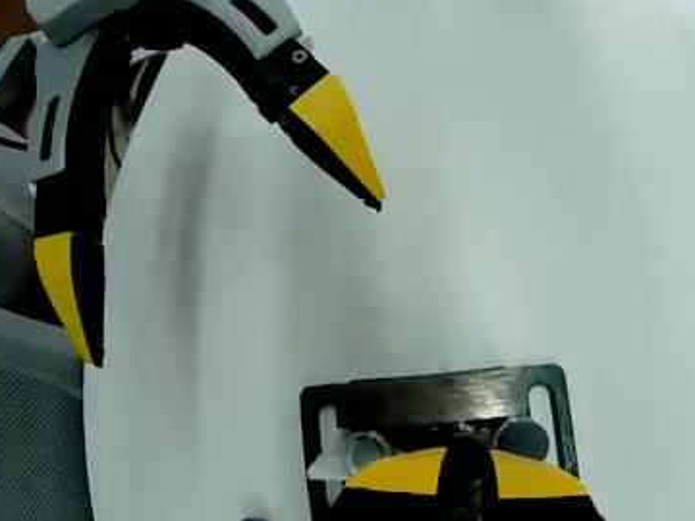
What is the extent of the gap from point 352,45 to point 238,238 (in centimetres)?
18.2

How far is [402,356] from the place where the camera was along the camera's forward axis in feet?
0.68

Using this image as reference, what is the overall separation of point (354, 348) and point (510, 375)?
0.288 ft

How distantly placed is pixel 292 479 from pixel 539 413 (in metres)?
0.14

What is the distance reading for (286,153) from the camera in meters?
0.28

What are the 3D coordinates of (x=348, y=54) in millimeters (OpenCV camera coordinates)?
(-7, -164, 302)

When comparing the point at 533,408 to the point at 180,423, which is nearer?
the point at 533,408

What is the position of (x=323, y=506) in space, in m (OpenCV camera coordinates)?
(-0.020, 0.126, 0.186)

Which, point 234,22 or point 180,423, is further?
point 180,423

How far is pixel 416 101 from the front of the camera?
10.53 inches

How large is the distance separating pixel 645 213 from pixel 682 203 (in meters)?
0.03

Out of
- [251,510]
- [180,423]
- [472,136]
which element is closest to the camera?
[251,510]

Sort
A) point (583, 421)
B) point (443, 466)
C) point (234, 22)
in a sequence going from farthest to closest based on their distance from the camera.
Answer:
point (583, 421) > point (234, 22) > point (443, 466)

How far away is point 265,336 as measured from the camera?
0.23 metres

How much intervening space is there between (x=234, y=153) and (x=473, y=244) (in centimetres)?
18.3

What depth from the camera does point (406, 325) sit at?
0.21 metres

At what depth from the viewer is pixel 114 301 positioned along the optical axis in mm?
269

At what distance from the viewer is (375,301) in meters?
0.22

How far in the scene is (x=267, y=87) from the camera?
138mm

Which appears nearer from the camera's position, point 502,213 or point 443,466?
point 443,466

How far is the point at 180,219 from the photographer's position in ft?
0.91

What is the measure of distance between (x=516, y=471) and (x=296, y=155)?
237 mm

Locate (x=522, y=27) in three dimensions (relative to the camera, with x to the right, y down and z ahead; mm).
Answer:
(135, -197, 279)
